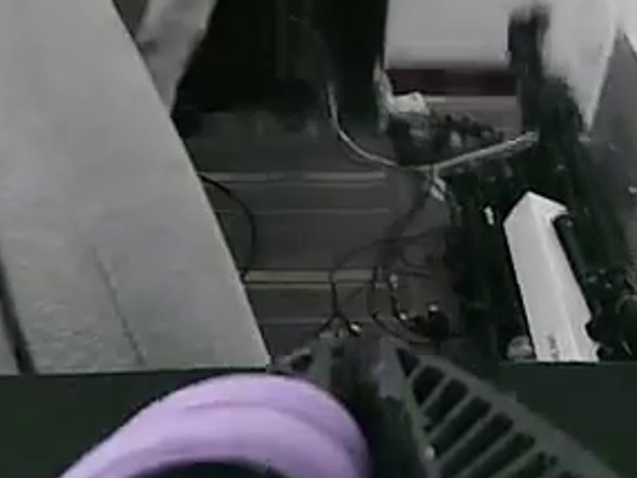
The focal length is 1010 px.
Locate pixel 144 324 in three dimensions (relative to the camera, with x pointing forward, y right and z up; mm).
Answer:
(588, -98, -48)

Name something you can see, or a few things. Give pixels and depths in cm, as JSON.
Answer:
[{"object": "floor", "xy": [269, 224], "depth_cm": 167.6}]

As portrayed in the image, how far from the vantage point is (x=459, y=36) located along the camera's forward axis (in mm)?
1751

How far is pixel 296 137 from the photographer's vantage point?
1850 mm

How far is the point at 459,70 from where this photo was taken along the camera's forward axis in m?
1.802

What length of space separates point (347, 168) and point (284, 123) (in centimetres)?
16.4

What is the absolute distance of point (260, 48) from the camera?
171.3 cm

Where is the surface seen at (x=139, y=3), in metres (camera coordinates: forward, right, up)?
(0.905, -0.156, 0.208)

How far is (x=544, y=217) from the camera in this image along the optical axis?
1.388 metres

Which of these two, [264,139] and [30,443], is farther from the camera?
[264,139]

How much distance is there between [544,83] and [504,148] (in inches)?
5.14

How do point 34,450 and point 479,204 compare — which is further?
point 479,204

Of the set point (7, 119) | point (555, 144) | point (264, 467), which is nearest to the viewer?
point (264, 467)

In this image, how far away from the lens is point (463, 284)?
1.472 meters

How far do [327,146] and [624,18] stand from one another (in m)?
0.671

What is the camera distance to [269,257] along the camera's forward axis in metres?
1.618

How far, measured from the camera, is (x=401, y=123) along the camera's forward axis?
1.847 metres

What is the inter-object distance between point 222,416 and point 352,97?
182.9 cm
